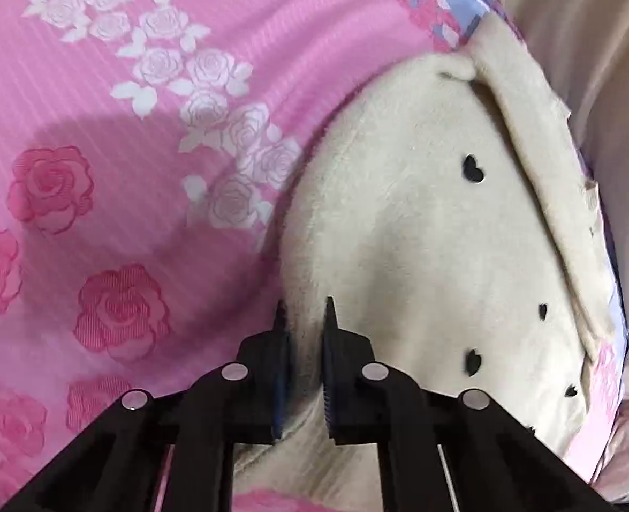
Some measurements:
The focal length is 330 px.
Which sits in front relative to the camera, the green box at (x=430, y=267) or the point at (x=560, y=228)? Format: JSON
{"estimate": null}
